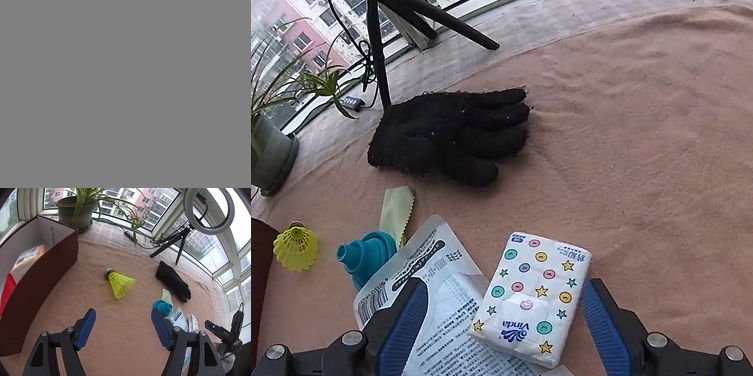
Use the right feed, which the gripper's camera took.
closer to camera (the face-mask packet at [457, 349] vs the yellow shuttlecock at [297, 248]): the face-mask packet
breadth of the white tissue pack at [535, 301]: 0.052 meters
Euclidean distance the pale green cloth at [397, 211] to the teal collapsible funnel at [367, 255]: 0.052 meters
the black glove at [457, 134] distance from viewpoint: 0.249 meters
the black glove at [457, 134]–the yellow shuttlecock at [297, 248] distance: 0.251 meters
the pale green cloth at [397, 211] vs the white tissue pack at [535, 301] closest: the white tissue pack
